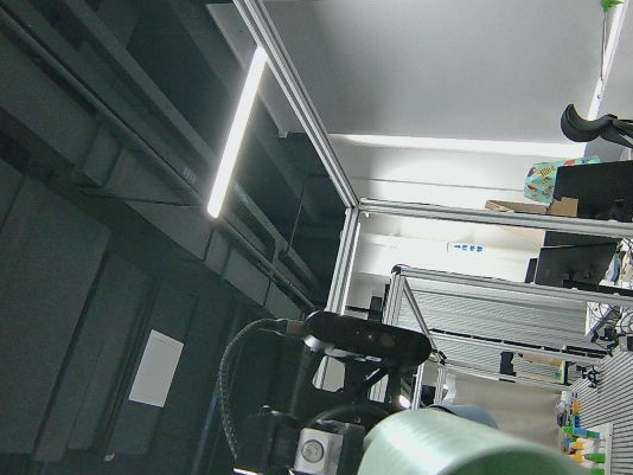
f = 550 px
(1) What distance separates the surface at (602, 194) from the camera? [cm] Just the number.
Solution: 209.3
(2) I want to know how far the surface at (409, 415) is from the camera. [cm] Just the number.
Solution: 22.4
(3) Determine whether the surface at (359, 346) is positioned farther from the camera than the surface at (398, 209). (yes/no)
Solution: No.
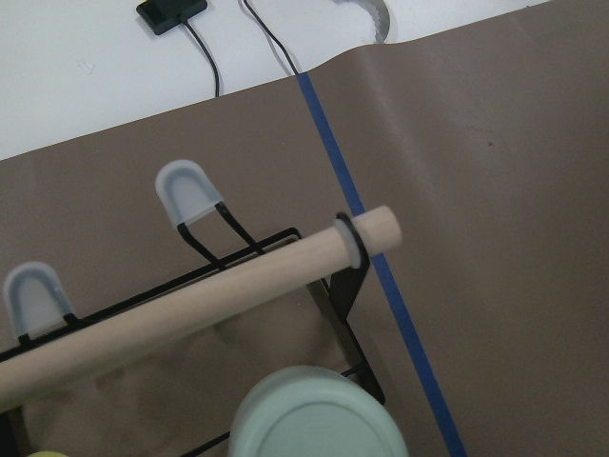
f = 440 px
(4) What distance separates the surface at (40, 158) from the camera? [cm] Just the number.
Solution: 36.0
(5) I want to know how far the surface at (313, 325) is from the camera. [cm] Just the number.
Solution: 30.7
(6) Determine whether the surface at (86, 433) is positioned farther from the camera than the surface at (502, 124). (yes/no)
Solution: No.
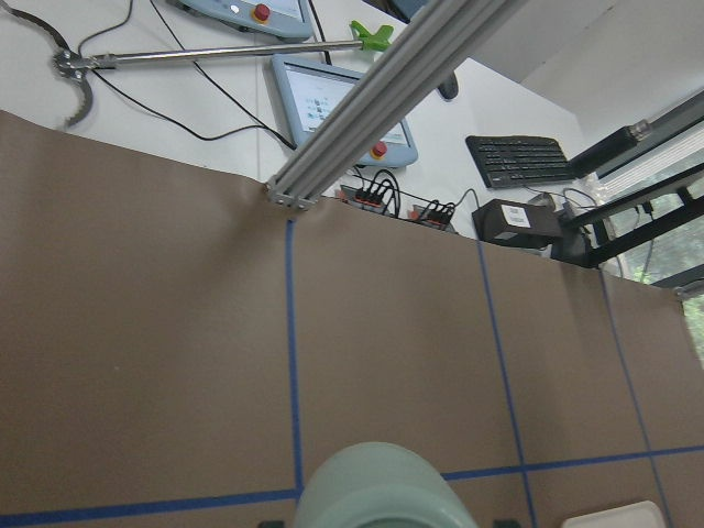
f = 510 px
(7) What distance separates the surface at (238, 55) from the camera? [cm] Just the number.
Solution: 91.8
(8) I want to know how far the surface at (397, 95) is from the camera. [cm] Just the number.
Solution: 53.3
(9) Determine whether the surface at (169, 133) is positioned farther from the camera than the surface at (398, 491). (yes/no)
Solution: Yes.
